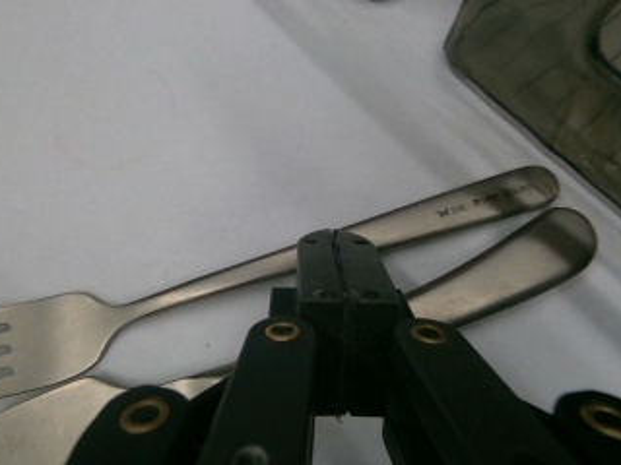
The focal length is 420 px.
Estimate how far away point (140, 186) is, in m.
0.127
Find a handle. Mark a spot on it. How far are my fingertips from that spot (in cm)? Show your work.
Where the fingertips would meet: pixel (322, 257), depth ≈ 11.2 cm
Handle: pixel (544, 252), depth ≈ 11.1 cm
Forward = object depth - fingertip depth = 11.1 - 11.2 = -0.1 cm
Right of the fingertips ≈ 5.9 cm
Down from the fingertips ≈ -0.1 cm
Straight-line distance = √(forward² + right² + down²) = √((-0.1)² + 5.9² + (-0.1)²) = 5.9 cm
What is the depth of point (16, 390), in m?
0.108
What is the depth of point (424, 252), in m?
0.116
